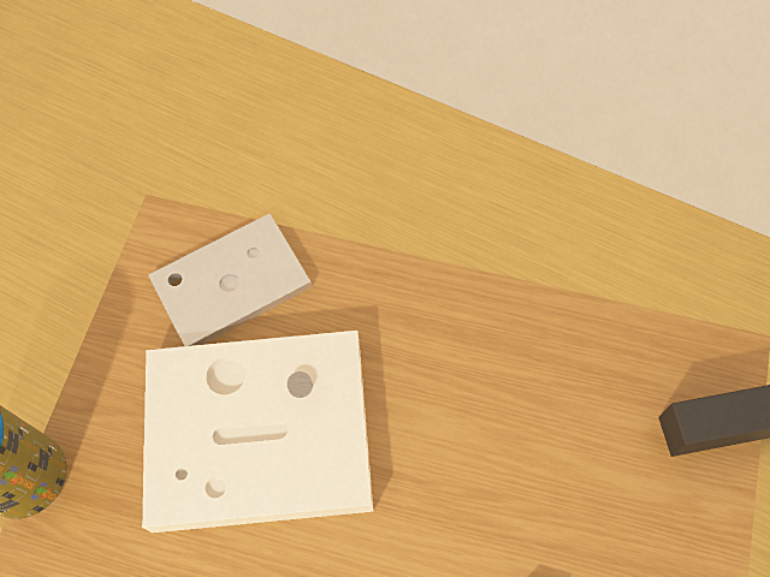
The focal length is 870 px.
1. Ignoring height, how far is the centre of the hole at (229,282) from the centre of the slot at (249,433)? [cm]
About 13 cm.
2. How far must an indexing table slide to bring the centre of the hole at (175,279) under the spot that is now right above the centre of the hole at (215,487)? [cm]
About 18 cm.
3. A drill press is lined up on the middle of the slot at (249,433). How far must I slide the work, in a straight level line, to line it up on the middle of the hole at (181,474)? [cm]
About 6 cm.
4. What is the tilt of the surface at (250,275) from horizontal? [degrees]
About 0 deg.
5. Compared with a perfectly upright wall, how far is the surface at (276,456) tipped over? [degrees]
About 90 deg.
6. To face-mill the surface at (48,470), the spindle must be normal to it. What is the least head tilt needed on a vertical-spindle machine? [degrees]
About 90 deg.
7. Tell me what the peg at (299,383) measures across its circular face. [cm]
About 2 cm.
